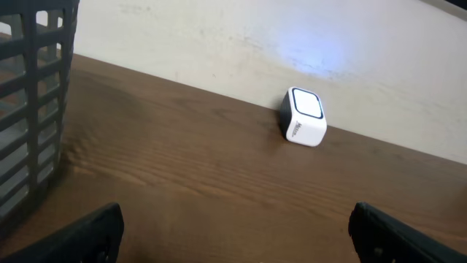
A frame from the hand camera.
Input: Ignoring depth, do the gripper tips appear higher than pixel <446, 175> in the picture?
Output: no
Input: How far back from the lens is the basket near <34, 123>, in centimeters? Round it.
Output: approximately 17 cm
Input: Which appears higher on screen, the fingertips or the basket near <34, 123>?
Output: the basket near <34, 123>
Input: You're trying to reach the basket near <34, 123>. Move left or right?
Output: left
